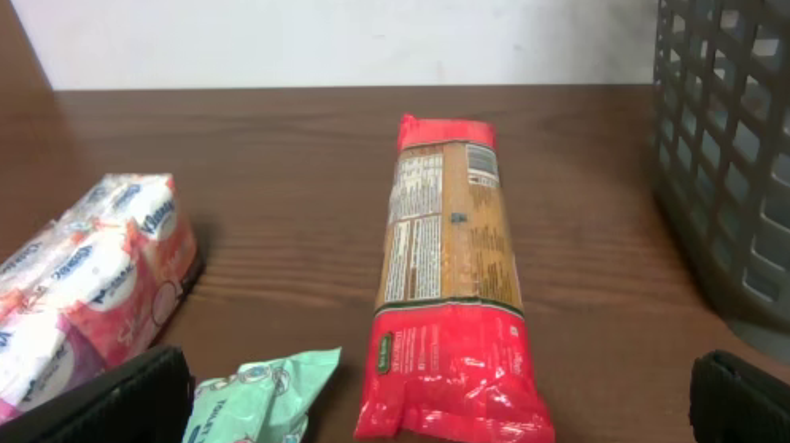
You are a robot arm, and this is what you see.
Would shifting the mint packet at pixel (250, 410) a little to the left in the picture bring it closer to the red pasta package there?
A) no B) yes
A) no
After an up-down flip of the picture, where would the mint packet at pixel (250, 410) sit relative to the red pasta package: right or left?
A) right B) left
B) left
